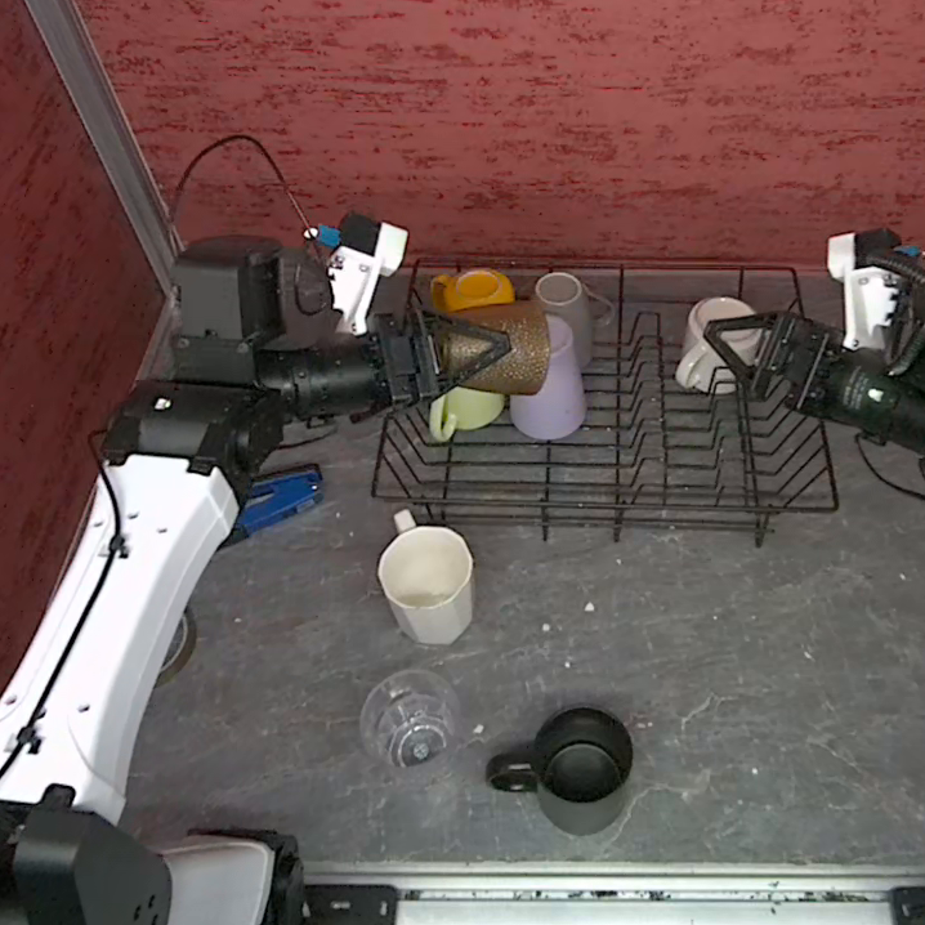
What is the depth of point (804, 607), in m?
0.948
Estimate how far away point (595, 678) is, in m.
0.896
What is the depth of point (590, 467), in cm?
104.6
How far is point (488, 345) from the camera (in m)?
0.684
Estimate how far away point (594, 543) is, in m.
0.985
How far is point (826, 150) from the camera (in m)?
1.120
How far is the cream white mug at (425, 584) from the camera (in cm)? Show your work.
Endpoints: (425, 524), (425, 643)
True size ≈ 10.7 cm
Size in the image = 643 - 524 = 119 px
Focal length ≈ 930 px
Distance from the camera = focal length · true size / size in the image = 930 · 10.7 / 119 = 83.6 cm
